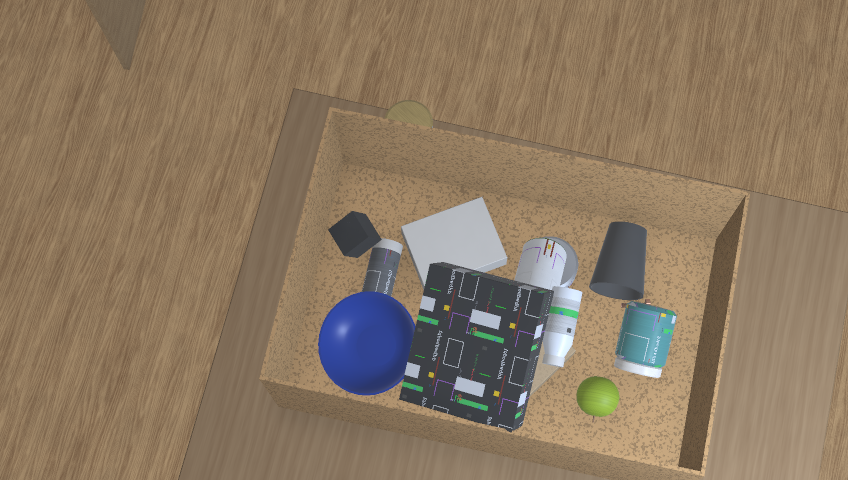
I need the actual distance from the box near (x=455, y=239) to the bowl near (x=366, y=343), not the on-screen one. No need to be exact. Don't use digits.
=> Twenty-one centimetres
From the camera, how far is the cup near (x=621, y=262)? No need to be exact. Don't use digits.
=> One hundred ninety-nine centimetres
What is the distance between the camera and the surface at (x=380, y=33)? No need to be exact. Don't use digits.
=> Three hundred twenty-two centimetres
